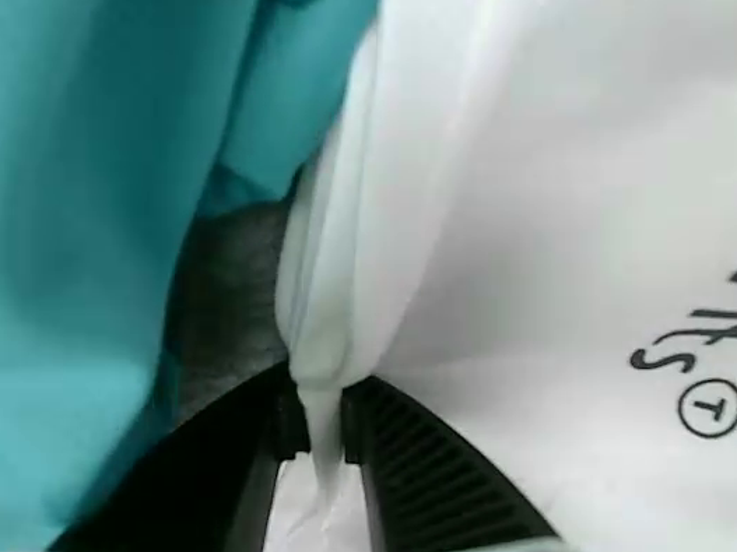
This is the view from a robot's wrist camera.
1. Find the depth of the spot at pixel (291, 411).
11.5 cm
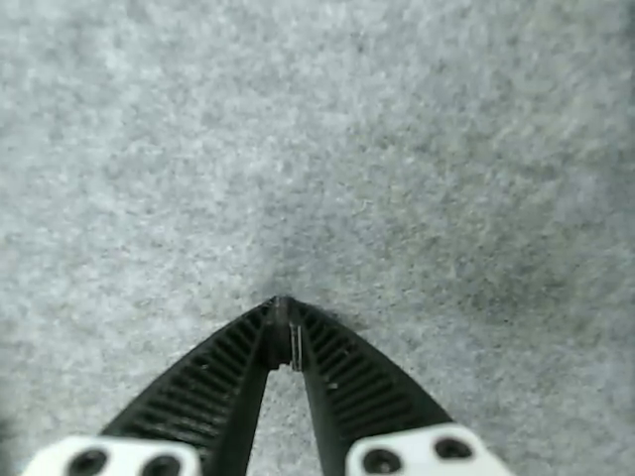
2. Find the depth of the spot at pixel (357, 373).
9.4 cm
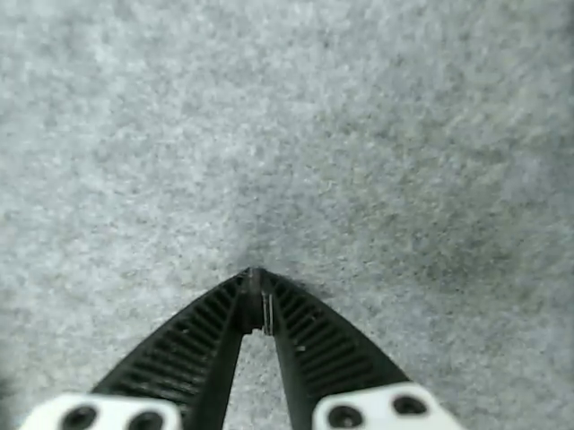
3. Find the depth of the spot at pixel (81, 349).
12.8 cm
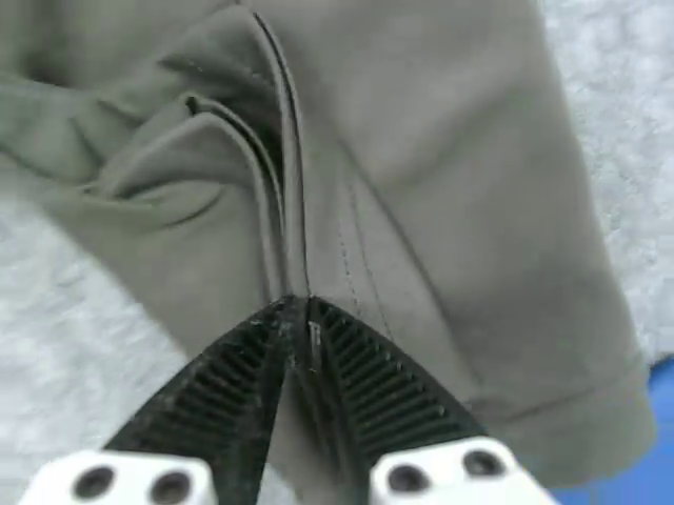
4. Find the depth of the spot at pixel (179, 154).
12.0 cm
